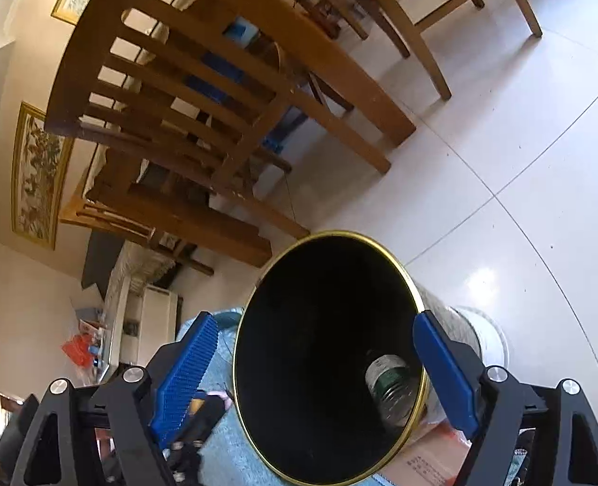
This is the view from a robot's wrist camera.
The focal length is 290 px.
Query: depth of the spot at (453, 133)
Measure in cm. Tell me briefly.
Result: Relative to the camera, the spot at (453, 133) sits at a depth of 71.4 centimeters.
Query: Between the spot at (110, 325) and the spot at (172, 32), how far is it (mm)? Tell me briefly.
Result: The distance from the spot at (172, 32) to the spot at (110, 325) is 1794 millimeters.
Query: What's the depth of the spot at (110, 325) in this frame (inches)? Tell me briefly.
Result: The spot at (110, 325) lies at roughly 62.7 inches from the camera.
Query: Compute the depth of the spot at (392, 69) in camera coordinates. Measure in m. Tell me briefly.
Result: From the lens, the spot at (392, 69) is about 1.021 meters away.
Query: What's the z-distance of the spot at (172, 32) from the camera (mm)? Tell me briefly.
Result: Along the camera's viewing axis, the spot at (172, 32) is 493 millimeters out.
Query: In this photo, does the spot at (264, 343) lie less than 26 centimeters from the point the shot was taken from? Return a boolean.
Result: false
